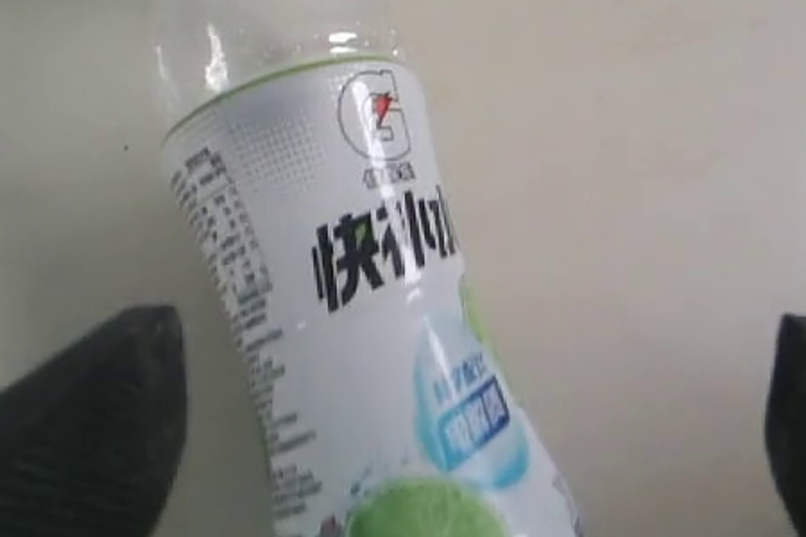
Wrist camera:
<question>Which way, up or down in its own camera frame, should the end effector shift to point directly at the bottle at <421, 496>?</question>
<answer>Down</answer>
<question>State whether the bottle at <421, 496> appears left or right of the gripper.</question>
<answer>Left</answer>
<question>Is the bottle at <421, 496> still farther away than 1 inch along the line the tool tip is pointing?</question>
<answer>Yes</answer>
